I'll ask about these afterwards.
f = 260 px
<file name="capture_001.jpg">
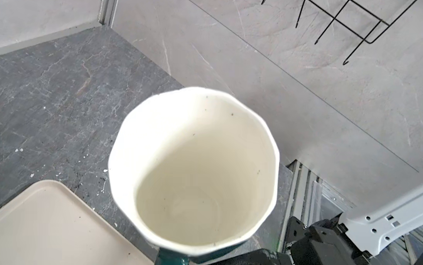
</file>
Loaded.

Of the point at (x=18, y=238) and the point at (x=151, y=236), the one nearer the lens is the point at (x=151, y=236).
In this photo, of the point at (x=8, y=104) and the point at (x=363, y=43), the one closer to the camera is the point at (x=8, y=104).
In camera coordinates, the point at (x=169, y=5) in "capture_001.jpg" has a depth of 0.753 m.
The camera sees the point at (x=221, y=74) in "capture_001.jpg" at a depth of 0.790 m.
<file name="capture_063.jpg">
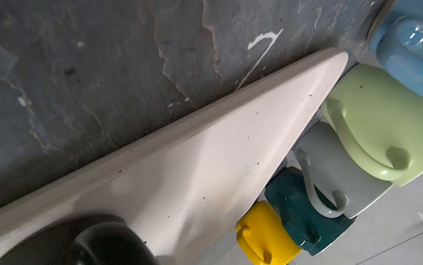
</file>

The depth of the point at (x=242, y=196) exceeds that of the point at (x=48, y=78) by 0.276 m.
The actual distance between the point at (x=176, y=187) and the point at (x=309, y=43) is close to 0.122 m.
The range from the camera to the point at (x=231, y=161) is 0.219 m.
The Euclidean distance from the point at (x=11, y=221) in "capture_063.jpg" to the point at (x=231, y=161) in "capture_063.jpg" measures 0.166 m.
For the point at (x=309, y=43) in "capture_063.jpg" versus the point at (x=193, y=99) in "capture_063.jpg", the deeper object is the point at (x=309, y=43) in "capture_063.jpg".
